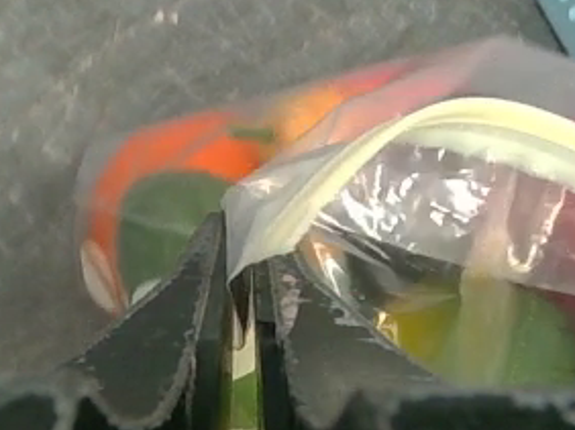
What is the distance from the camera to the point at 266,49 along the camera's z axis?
38.9cm

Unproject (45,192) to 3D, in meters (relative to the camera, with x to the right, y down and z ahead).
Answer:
(-0.095, -0.009, 0.310)

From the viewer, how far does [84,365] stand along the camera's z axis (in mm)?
84

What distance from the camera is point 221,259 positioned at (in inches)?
5.05

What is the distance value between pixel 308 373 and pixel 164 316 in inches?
0.93

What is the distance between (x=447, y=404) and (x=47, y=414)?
1.8 centimetres

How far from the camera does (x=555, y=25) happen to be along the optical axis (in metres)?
0.486

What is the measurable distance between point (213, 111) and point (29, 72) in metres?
0.080

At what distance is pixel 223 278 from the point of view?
12.6 cm

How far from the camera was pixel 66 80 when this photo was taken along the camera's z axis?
33.4 centimetres

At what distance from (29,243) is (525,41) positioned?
12.51 inches

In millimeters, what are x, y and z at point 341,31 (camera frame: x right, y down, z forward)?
(29, -97, 415)

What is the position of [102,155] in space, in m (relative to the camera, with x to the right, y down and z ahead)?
(-0.073, -0.024, 0.313)

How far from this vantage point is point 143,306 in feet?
0.334

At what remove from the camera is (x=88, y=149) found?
1.059 feet

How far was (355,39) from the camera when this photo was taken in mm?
417
